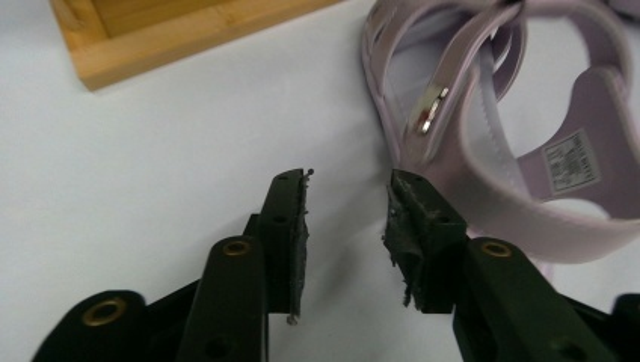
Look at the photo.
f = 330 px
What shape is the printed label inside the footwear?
The label is roughly rectangular.
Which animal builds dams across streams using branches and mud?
The beaver
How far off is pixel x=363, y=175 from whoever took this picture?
Depth: 150 millimetres.
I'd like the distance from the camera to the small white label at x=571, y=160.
Looks like 121 millimetres.
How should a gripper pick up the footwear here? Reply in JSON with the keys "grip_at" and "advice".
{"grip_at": "a strap", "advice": "Close gently around one strap and lift slowly, since the straps may bend."}
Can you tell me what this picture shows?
Two dark gripper fingers with worn, ragged pads reach over a white surface, with a pale pinkish-purple sandal on the right and part of a light wooden object at the top left.
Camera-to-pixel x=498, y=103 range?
It's about 175 millimetres away.
